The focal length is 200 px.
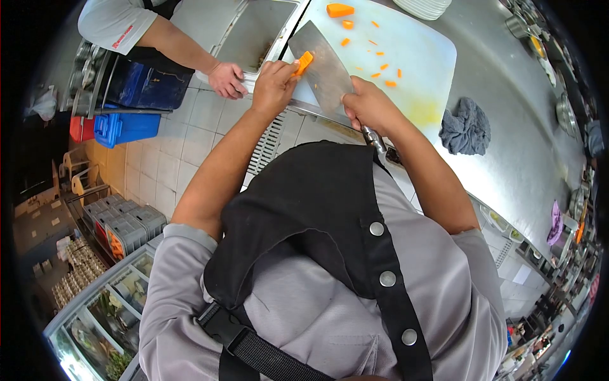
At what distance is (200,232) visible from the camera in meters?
0.236

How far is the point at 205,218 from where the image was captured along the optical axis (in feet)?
0.855

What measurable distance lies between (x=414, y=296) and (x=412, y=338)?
3.8cm

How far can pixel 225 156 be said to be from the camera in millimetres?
304

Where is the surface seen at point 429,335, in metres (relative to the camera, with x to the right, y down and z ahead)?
(0.098, 0.114, 0.109)

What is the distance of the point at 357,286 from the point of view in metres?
0.150

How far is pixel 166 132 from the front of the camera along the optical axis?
119.7 cm

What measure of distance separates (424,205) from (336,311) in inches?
10.24

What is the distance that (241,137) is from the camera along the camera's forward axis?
32.6 cm

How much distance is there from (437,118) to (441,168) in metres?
0.190

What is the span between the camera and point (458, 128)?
0.352 metres

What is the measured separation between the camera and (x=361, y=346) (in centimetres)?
11.0

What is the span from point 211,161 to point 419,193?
1.182ft

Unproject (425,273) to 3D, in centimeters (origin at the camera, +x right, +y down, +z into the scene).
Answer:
(10.6, 7.0, 14.9)

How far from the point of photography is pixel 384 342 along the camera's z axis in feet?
0.359

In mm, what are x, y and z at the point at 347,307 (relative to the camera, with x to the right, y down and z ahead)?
(28, 83, 131)
